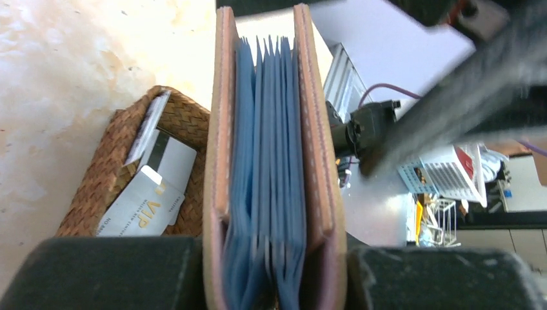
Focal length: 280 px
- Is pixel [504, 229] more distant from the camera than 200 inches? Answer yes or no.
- no
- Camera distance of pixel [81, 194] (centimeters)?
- 21.0 centimeters
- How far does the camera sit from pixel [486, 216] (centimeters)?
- 383.2 centimeters
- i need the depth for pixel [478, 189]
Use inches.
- 31.6 inches
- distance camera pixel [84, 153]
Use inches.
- 9.3 inches
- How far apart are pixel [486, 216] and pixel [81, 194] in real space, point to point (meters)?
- 4.799 meters
